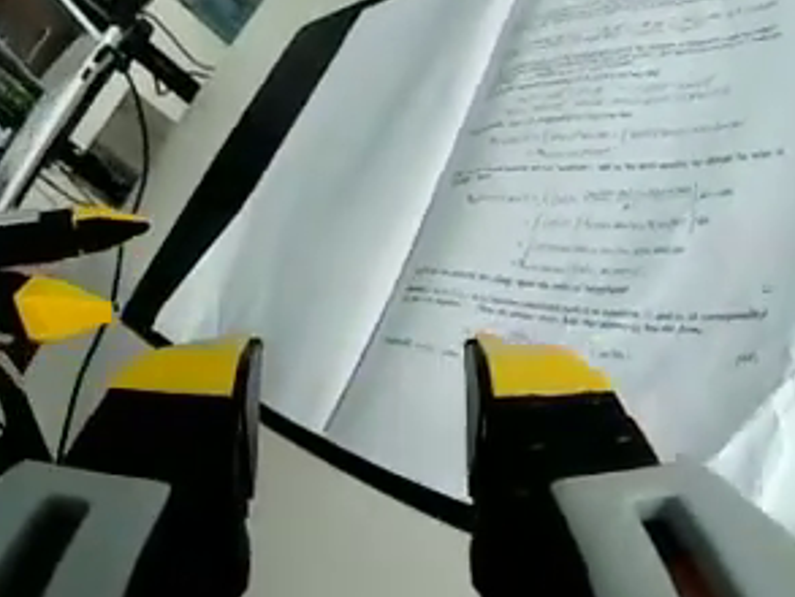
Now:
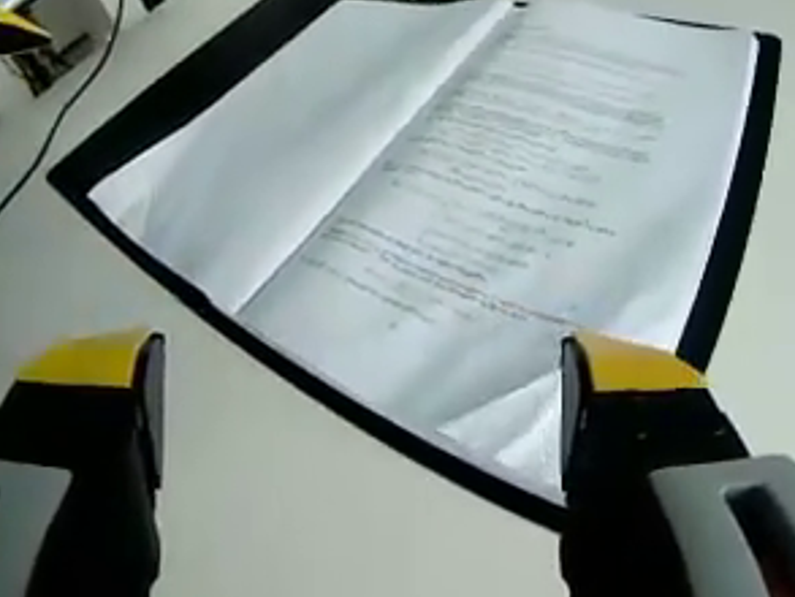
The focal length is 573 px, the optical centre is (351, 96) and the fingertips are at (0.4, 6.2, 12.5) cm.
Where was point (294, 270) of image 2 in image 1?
[379, 355]
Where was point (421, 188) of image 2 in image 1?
[506, 192]
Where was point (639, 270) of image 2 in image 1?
out of view
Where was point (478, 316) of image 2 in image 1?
[633, 349]
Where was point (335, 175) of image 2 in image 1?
[401, 213]
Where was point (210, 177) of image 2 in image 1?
[272, 262]
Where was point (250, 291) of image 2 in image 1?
[336, 396]
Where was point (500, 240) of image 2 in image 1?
[631, 224]
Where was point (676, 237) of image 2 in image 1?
out of view
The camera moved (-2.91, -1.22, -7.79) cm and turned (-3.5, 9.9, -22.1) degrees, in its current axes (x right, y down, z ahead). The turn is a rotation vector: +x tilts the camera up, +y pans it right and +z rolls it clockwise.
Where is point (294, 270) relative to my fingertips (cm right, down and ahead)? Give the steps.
In image 1: (379, 355)
Lens distortion: significant, but it mostly cancels in the depth
Corrected for the turn = (379, 355) rotated by (3.5, -9.9, 22.1) degrees = (190, 292)
Shift in x = 190 − 294 = -104 px
Pixels from centre = 190 − 351 = -161 px
Depth = (focal length × move right − pixels from centre × move ahead) / shift = (573 × (-2.91) − (-161) × (-7.79)) / (-104) = (-1667.43 − 1254.19) / (-104) = -2921.62 / (-104) = 28.1 cm
Right of the camera ≈ -2.9 cm
Down from the camera ≈ 8.8 cm
From the fingertips = (right, down, depth) − fingertips = (-2.9, 8.8, 28.1) − (0.4, 6.2, 12.5) = (-3.3, 2.6, 15.6) cm
Would the fingertips close on that exact spot? no
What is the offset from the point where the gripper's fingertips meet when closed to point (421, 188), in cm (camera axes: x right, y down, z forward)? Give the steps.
In image 1: (506, 192)
Lens distortion: small
Corrected for the turn = (506, 192) rotated by (3.5, -9.9, 22.1) degrees = (366, 186)
Shift in x = 366 − 421 = -55 px
Pixels from centre = 366 − 351 = 15 px
Depth = (focal length × move right − pixels from centre × move ahead) / shift = (573 × (-2.91) − 15 × (-7.79)) / (-55) = (-1667.43 − (-116.85)) / (-55) = -1550.58 / (-55) = 28.2 cm
Right of the camera = (x − centre x) × depth / focal length = (421 − 351) × 28.2 / 573 = 3.4 cm
Down from the camera = (y − centre y) × depth / focal length = (188 − 96) × 28.2 / 573 = 4.5 cm
From the fingertips = (right, down, depth) − fingertips = (3.4, 4.5, 28.2) − (0.4, 6.2, 12.5) = (3.0, -1.7, 15.7) cm
Would the fingertips close on that exact spot? no
